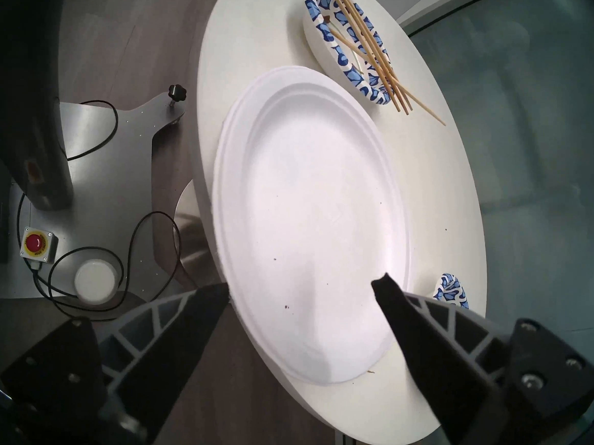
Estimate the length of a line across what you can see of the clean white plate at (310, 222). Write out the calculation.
True size ≈ 24.9 cm
Edge pixels: (274, 69), (344, 380)
Apparent size = √((344 - 274)² + (380 - 69)²) = 319 px
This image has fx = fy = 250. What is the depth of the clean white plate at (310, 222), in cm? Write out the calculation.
Distance = focal length · true size / apparent size = 250 · 24.9 / 319 = 19.5 cm
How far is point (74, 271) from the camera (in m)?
0.555
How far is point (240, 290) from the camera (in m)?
0.142
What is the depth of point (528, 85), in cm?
72.0
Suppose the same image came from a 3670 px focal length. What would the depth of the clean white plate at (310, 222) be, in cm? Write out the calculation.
Distance = focal length · true size / apparent size = 3670 · 24.9 / 319 = 286.5 cm
